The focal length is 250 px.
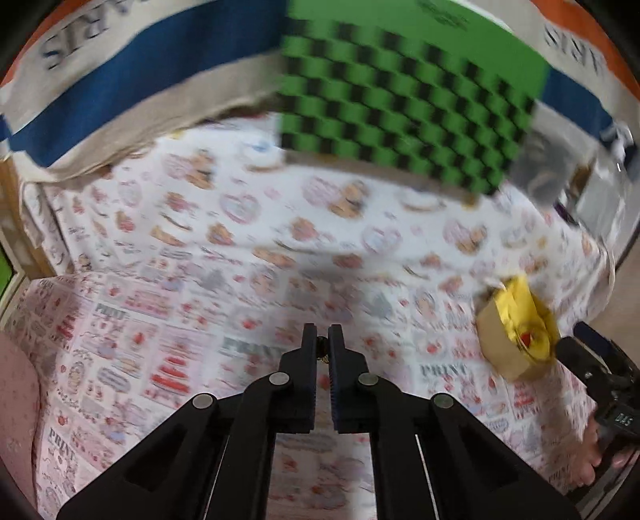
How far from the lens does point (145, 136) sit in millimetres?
157

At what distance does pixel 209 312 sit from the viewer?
0.21 metres

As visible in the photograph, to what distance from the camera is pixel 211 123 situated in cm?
17.9

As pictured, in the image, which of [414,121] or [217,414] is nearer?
[217,414]

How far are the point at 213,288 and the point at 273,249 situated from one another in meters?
0.07

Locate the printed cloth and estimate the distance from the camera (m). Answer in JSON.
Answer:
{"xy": [160, 320], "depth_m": 0.195}

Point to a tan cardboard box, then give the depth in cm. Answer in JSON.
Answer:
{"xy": [498, 348], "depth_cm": 19.5}

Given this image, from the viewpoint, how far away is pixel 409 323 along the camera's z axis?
0.766 ft

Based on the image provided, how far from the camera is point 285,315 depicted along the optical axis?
219mm

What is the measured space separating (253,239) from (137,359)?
16.2 cm

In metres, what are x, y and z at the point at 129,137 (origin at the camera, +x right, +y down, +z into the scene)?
(-0.171, -0.117, 0.149)

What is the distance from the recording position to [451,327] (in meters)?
0.23

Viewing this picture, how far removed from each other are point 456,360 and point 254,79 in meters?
0.33

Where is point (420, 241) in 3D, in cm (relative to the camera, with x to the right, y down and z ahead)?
(9.6, -2.4, 21.7)

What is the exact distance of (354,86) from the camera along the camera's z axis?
0.12 metres

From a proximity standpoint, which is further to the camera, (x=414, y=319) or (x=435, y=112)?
(x=414, y=319)

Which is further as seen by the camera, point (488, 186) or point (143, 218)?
point (143, 218)

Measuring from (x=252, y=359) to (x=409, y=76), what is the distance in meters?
0.23

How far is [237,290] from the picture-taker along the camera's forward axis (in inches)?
9.20
